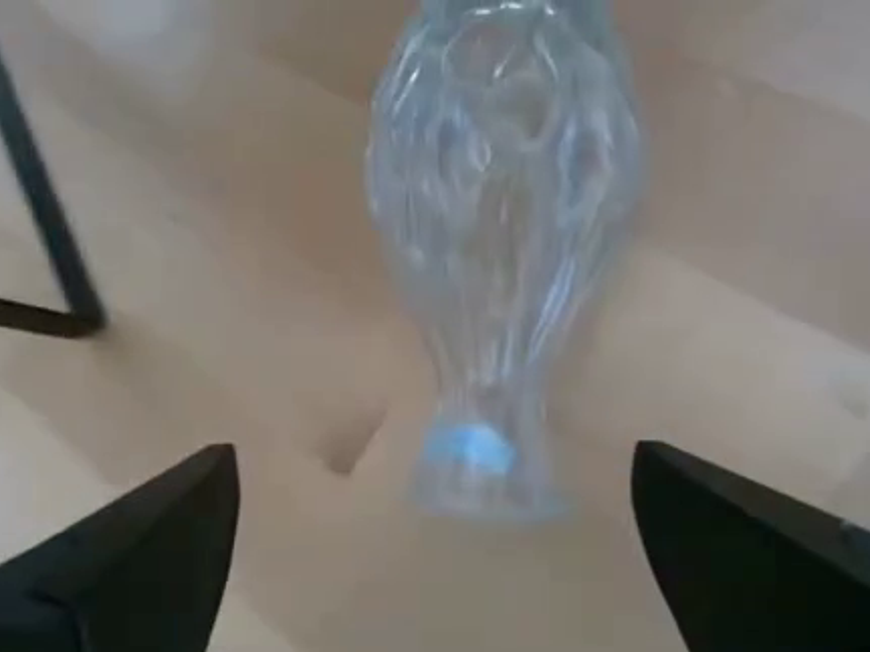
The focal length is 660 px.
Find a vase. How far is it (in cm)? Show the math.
Position in the image: (505, 138)
Edges: (388, 260), (606, 260)
Size in the image = 606 − 388 = 218 px
Actual size ≈ 5.9 cm
Depth = focal length × actual size / size in the image = 660 × 5.9 / 218 = 17.9 cm
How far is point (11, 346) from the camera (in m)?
0.236
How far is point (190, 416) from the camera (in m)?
0.207
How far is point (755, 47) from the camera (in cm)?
16.3
